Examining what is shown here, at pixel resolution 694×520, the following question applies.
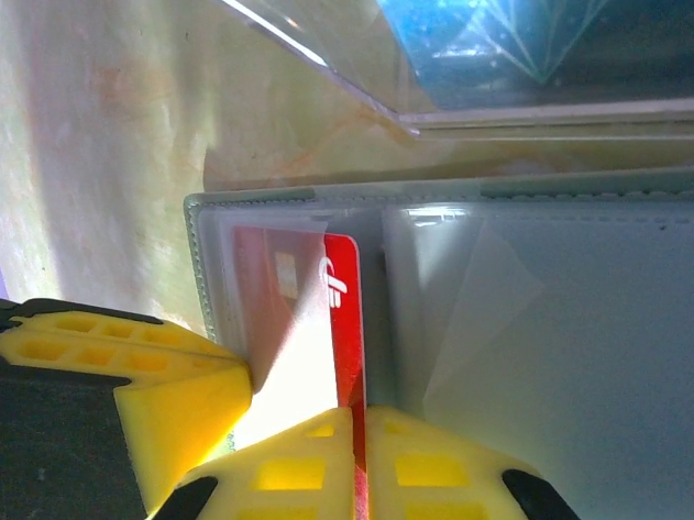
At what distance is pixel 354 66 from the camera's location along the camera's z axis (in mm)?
88

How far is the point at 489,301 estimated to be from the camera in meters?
0.07

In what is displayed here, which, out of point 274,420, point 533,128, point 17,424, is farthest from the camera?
point 274,420

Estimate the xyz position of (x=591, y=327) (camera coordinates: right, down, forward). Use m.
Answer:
(0.037, 0.010, 0.065)

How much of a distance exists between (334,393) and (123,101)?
13.6 cm

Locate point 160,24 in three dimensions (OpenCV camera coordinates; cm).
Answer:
(-5.9, -7.4, 13.3)

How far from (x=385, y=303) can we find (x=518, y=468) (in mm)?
39

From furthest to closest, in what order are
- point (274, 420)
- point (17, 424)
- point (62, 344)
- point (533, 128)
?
point (274, 420) > point (62, 344) > point (17, 424) > point (533, 128)

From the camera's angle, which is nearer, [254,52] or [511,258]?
[511,258]

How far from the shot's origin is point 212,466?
0.07m

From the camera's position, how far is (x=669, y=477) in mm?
63

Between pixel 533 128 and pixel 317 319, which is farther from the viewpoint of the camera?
pixel 317 319

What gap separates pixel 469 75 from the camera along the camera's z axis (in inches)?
2.48

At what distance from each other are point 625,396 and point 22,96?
0.31 m

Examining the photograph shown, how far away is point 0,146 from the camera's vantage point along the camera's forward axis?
312mm

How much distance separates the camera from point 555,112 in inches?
2.49

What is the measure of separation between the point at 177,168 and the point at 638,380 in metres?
0.14

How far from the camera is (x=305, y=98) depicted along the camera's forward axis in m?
0.10

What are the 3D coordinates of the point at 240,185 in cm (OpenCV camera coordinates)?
(-3.1, -2.2, 12.6)

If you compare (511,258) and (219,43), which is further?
(219,43)

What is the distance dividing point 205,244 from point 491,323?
0.10m

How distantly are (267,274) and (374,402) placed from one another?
47mm

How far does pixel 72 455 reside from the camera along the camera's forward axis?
0.10m
